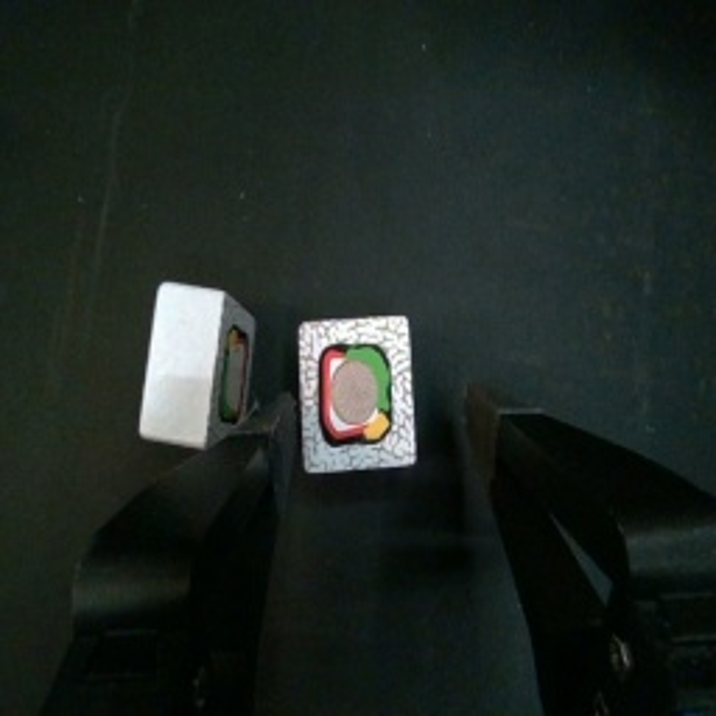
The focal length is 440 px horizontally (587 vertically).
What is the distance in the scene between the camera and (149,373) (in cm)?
13.4

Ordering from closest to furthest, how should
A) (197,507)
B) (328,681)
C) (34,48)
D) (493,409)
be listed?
(197,507) → (493,409) → (328,681) → (34,48)

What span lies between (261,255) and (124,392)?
0.07 meters

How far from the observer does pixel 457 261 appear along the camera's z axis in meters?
0.18

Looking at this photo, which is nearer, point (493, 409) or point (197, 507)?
point (197, 507)

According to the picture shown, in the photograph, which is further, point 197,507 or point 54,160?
point 54,160

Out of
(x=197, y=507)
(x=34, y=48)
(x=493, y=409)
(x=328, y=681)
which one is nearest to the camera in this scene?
(x=197, y=507)

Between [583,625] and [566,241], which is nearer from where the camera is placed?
[583,625]

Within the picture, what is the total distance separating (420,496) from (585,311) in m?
0.09

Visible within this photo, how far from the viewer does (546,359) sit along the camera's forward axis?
6.86 inches

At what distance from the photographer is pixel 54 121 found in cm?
18.5

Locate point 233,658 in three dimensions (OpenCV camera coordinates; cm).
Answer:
(-2.9, 5.1, 9.9)

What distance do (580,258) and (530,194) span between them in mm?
29

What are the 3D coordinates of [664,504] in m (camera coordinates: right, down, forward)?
(0.052, 0.019, 0.075)

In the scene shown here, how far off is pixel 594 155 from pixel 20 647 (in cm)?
26.8

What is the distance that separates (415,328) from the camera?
176 millimetres

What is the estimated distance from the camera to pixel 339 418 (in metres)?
0.14

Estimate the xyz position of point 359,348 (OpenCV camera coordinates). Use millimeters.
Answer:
(0, -2, 141)

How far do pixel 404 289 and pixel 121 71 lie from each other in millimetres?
142

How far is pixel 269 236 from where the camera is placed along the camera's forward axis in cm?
18.0

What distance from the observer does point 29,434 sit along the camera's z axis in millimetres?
169

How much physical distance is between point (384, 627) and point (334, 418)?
67 mm

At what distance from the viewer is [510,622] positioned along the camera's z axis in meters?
0.16
